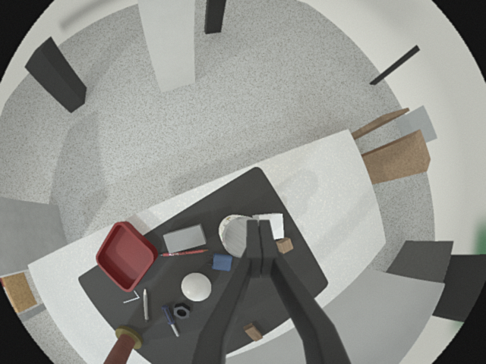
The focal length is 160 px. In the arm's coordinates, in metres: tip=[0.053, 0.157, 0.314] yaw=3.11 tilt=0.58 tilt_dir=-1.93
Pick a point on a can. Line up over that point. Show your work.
Can: pixel (234, 233)
Going straight down, the gripper lands at: (225, 217)
Gap right in the image ≈ 0.006 m
Gap up in the image ≈ -0.024 m
Image right, in the arm's axes = (cos(yaw), sin(yaw)) = (cos(3.11), sin(3.11)) = (-1.000, 0.032)
Image up, in the arm's axes = (-sin(yaw), cos(yaw)) = (-0.032, -1.000)
Move = gap right * image right + gap up * image up = 0.006 * (-1.000, 0.032) + (-0.024) * (-0.032, -1.000) = (-0.005, 0.024) m
New position = tip + move = (0.053, 0.157) + (-0.005, 0.024) = (0.048, 0.181) m
Length of the move = sqrt((-0.005)^2 + 0.024^2) = 0.025 m
Lined up already (within 0.02 m)? 0.025 >= 0.02, so no
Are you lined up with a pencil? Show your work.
Pencil: pixel (182, 252)
Going straight down, the gripper lands at: (225, 217)
Gap right in the image ≈ -0.098 m
Gap up in the image ≈ -0.087 m
Image right, in the arm's axes = (cos(yaw), sin(yaw)) = (cos(3.11), sin(3.11)) = (-1.000, 0.032)
Image up, in the arm's axes = (-sin(yaw), cos(yaw)) = (-0.032, -1.000)
Move = gap right * image right + gap up * image up = -0.098 * (-1.000, 0.032) + (-0.087) * (-0.032, -1.000) = (0.101, 0.084) m
New position = tip + move = (0.053, 0.157) + (0.101, 0.084) = (0.154, 0.241) m
Length of the move = sqrt(0.101^2 + 0.084^2) = 0.131 m
Lined up (within 0.02 m)? 0.131 >= 0.02, so no
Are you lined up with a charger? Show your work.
Charger: pixel (221, 262)
Going straight down, the gripper lands at: (225, 217)
Gap right in the image ≈ -0.010 m
Gap up in the image ≈ -0.103 m
Image right, in the arm's axes = (cos(yaw), sin(yaw)) = (cos(3.11), sin(3.11)) = (-1.000, 0.032)
Image up, in the arm's axes = (-sin(yaw), cos(yaw)) = (-0.032, -1.000)
Move = gap right * image right + gap up * image up = -0.010 * (-1.000, 0.032) + (-0.103) * (-0.032, -1.000) = (0.013, 0.103) m
New position = tip + move = (0.053, 0.157) + (0.013, 0.103) = (0.066, 0.260) m
Length of the move = sqrt(0.013^2 + 0.103^2) = 0.104 m
Lined up (within 0.02 m)? 0.104 >= 0.02, so no
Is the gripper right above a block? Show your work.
Block: pixel (184, 238)
Going straight down, the gripper lands at: (225, 217)
Gap right in the image ≈ -0.087 m
Gap up in the image ≈ -0.046 m
Image right, in the arm's axes = (cos(yaw), sin(yaw)) = (cos(3.11), sin(3.11)) = (-1.000, 0.032)
Image up, in the arm's axes = (-sin(yaw), cos(yaw)) = (-0.032, -1.000)
Move = gap right * image right + gap up * image up = -0.087 * (-1.000, 0.032) + (-0.046) * (-0.032, -1.000) = (0.088, 0.043) m
New position = tip + move = (0.053, 0.157) + (0.088, 0.043) = (0.141, 0.200) m
Length of the move = sqrt(0.088^2 + 0.043^2) = 0.098 m
Lined up (within 0.02 m)? 0.098 >= 0.02, so no
